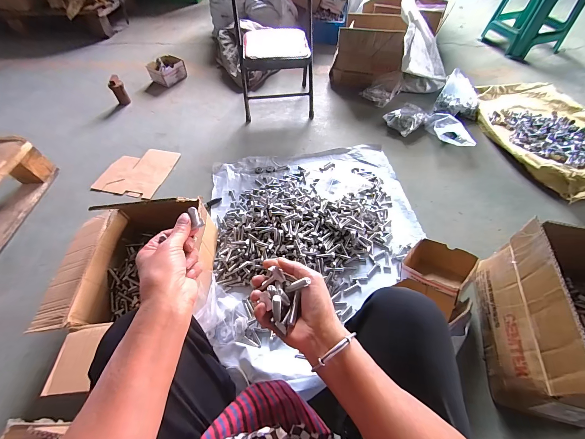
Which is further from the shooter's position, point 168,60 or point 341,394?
point 168,60

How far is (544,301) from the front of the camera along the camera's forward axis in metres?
0.501

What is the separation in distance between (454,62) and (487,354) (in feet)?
5.243

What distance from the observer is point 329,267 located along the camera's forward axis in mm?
761

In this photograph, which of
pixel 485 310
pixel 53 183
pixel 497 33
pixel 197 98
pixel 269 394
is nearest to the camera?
pixel 269 394

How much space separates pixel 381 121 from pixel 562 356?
1.050m

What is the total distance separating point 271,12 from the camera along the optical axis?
157.3 cm

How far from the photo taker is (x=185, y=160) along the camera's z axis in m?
1.111

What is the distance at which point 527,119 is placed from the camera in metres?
1.146

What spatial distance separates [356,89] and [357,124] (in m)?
0.260

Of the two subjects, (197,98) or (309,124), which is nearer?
(309,124)

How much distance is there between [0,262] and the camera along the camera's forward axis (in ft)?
2.776

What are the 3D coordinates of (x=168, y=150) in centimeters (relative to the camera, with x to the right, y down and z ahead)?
(-55.9, -30.9, 116.2)

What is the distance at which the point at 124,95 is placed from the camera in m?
1.369

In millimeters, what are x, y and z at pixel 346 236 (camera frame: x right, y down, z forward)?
(166, 54, 801)

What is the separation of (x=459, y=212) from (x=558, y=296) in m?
0.483

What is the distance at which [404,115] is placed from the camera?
3.716ft

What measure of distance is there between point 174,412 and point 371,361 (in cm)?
20.9

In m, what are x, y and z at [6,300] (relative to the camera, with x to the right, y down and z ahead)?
(-0.845, 0.238, 0.764)

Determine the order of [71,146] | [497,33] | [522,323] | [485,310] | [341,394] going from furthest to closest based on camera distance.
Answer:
[497,33] > [71,146] > [485,310] > [522,323] > [341,394]

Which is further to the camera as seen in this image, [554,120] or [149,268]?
[554,120]

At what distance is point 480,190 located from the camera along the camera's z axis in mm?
968

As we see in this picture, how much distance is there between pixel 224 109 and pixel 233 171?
0.451m
